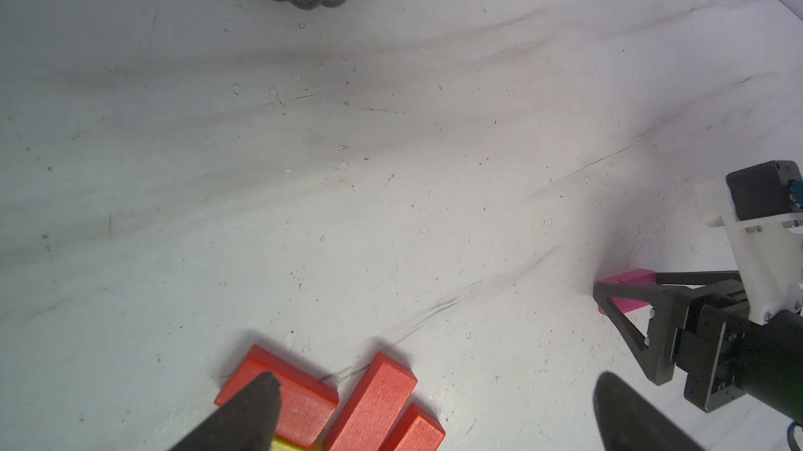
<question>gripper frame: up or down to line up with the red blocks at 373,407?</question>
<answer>down</answer>
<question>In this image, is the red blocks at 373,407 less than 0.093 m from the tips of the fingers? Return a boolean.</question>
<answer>false</answer>
